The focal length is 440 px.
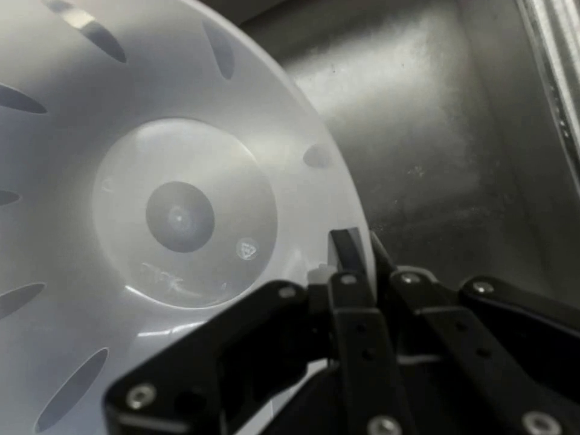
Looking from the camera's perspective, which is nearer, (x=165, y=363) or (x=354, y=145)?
(x=165, y=363)

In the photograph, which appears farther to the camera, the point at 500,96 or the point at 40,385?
the point at 500,96

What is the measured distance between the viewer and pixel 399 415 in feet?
0.241

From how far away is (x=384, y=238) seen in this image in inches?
13.23

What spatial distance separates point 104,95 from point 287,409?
15.7 centimetres

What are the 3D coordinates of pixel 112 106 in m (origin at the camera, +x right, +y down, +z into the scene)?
(-0.079, -0.050, 0.195)

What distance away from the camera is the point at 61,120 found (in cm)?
19.0

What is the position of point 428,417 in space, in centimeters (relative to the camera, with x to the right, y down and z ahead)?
(2.6, 3.7, 8.4)

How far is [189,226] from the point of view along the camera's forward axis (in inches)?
8.76

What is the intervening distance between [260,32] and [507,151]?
7.41 inches

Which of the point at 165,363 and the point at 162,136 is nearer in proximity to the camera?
the point at 165,363

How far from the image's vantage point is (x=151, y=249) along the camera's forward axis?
0.743 feet

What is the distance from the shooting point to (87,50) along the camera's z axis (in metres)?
0.163

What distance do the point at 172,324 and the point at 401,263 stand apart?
178 millimetres

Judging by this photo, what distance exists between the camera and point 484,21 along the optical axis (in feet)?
0.858

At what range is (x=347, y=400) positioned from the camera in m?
0.076

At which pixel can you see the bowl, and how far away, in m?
[178, 145], 0.214 m

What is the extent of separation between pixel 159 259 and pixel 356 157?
0.169m
